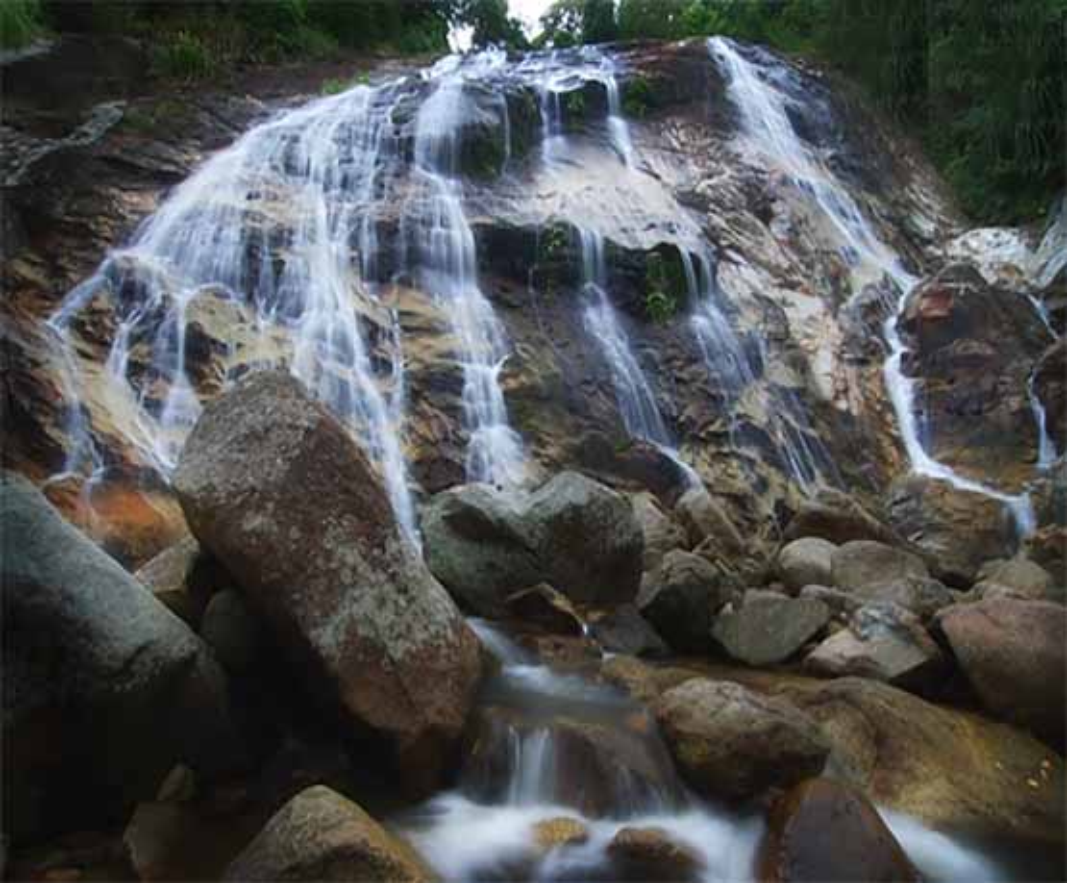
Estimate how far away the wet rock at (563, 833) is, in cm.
393.9
